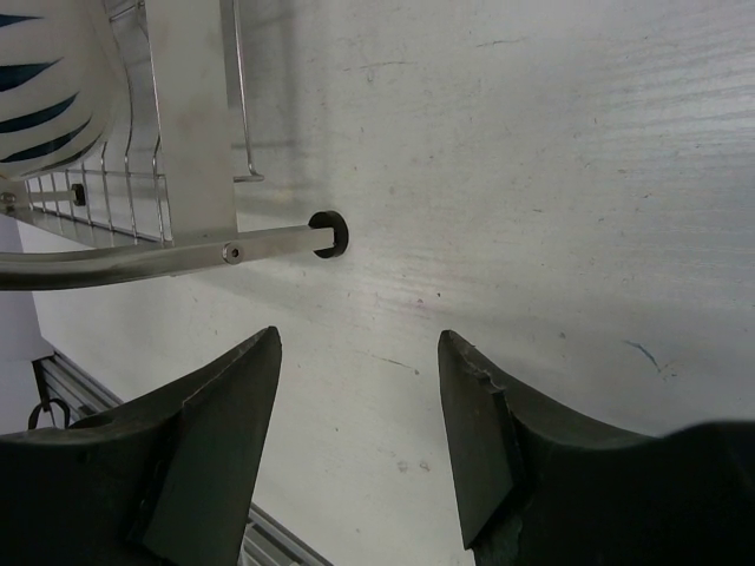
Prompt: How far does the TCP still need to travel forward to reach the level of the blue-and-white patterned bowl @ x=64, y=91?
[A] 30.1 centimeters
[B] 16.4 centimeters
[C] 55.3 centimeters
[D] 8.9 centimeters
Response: [D]

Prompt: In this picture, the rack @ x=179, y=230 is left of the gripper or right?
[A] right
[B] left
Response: [B]

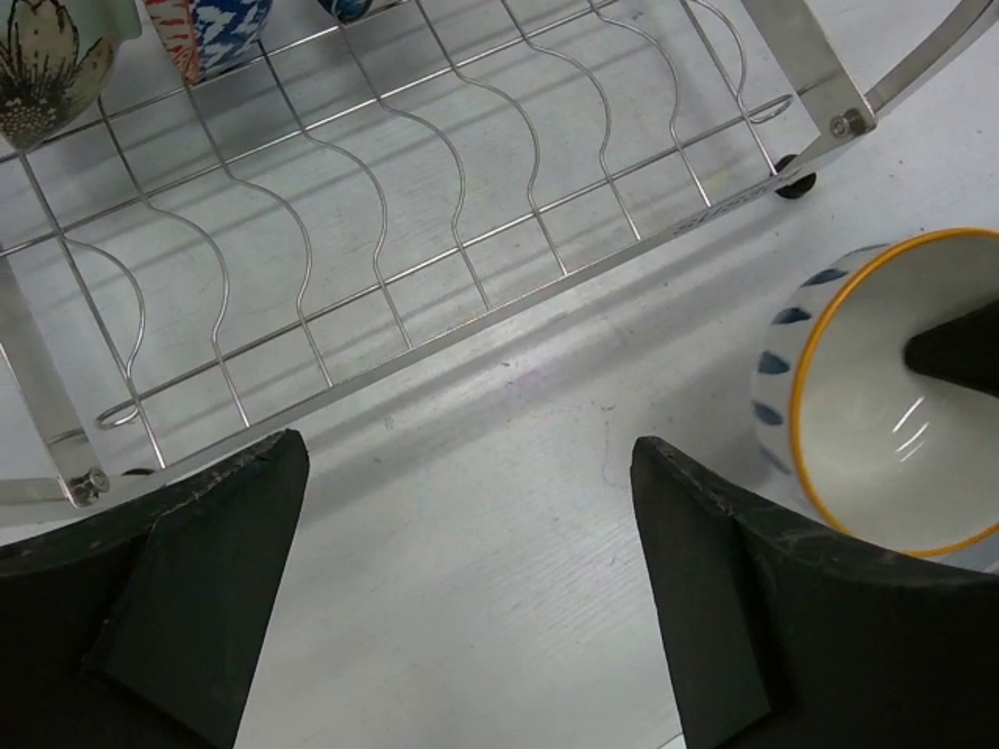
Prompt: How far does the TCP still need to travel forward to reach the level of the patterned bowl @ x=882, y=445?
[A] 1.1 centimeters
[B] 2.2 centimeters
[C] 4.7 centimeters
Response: [C]

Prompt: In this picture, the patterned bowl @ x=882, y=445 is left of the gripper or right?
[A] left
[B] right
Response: [B]

